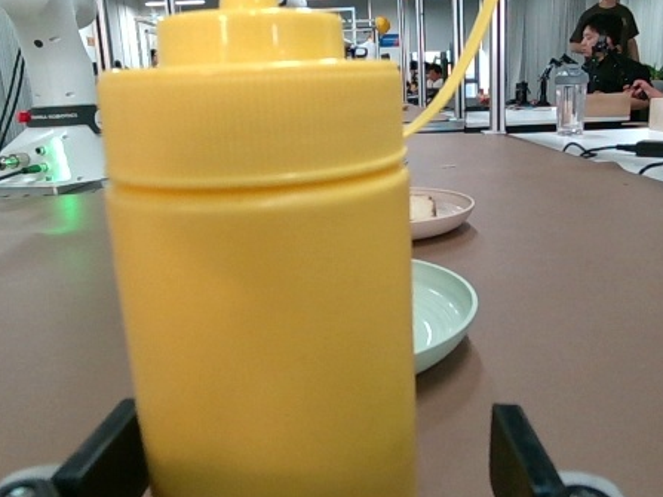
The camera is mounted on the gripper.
- Turning the image 90 degrees counterclockwise, in which half would the mint-green plate located at x=445, y=300 land, top or bottom?
- top
- Moving the mint-green plate located at x=445, y=300 the least distance sideways to touch a side border, which border, left or right, would it touch?
- right
